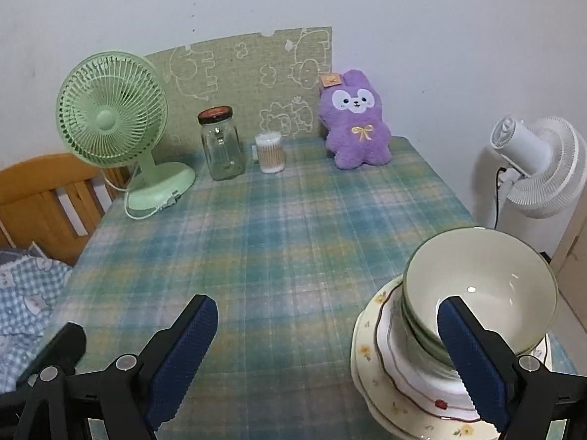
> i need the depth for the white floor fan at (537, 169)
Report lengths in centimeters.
62.7 centimeters.
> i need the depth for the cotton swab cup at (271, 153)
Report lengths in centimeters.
58.6 centimeters.
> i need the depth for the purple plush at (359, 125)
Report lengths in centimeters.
58.5 centimeters.
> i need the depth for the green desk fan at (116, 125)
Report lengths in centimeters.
39.1 centimeters.
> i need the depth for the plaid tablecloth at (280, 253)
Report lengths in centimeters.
42.6 centimeters.
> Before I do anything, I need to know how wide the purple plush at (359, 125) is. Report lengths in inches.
4.8 inches.
